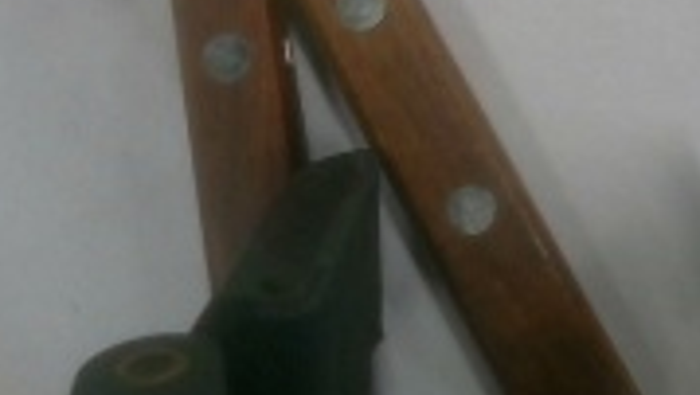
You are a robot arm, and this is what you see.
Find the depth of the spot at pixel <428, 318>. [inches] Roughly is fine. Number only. 5
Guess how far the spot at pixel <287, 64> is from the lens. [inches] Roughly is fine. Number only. 4
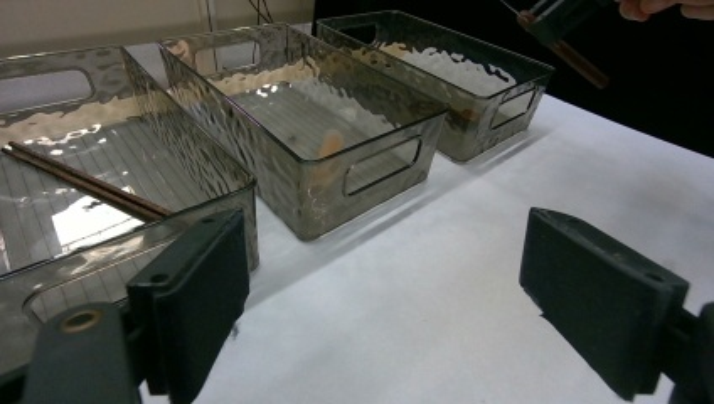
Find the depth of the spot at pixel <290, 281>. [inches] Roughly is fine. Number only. 10
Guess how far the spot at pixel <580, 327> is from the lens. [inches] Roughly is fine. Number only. 3
